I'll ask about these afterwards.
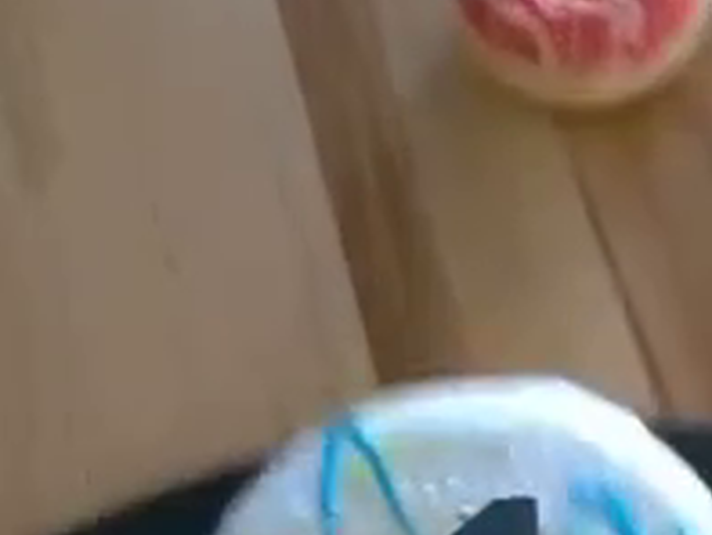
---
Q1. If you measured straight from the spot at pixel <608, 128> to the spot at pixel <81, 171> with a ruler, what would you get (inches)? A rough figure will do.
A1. 4 inches

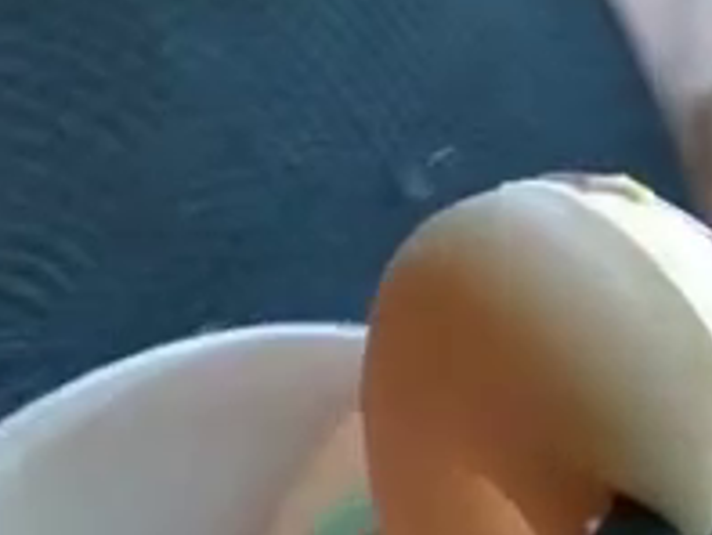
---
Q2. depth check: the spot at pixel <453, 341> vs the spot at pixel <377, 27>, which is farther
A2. The spot at pixel <377, 27>

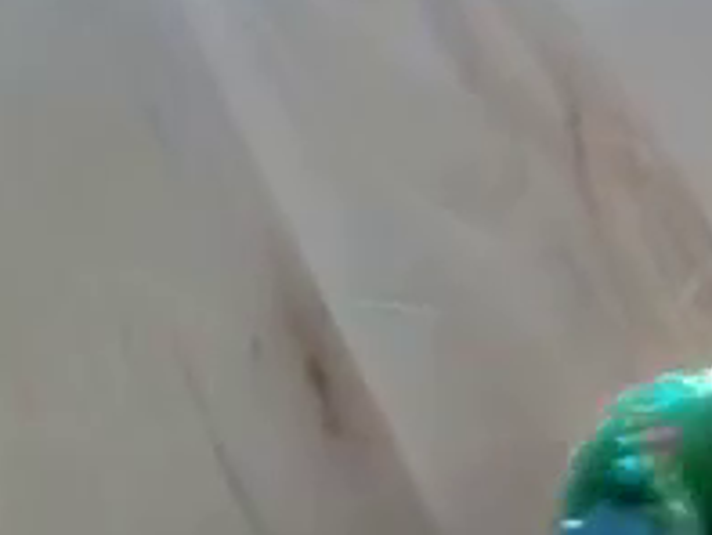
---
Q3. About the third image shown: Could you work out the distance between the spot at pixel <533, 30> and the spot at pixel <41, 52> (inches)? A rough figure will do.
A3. 2 inches

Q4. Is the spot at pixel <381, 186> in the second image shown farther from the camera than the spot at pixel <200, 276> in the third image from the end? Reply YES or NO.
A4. YES

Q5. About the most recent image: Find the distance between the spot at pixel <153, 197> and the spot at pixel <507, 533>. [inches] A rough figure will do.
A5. 2 inches

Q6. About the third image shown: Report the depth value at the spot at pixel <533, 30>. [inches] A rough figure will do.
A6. 6 inches

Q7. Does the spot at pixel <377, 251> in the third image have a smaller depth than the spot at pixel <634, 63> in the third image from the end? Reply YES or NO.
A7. YES

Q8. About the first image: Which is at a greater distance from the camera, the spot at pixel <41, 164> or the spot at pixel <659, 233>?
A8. The spot at pixel <41, 164>

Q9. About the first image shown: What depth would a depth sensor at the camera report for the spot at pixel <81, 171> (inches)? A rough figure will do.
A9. 9 inches

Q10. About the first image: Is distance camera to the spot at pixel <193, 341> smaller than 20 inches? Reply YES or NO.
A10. YES

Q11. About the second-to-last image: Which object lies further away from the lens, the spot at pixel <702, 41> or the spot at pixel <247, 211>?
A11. The spot at pixel <702, 41>

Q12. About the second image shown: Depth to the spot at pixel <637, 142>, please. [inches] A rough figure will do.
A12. 12 inches

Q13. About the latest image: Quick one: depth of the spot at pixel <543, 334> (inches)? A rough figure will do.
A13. 5 inches

